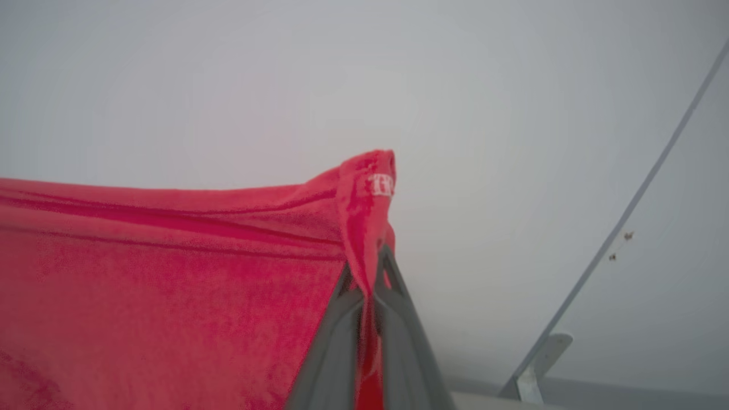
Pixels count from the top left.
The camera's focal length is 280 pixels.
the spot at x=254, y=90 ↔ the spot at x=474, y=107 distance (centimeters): 24.7
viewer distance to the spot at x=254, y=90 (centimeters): 31.7
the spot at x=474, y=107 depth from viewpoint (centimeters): 31.1
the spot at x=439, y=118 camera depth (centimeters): 31.3
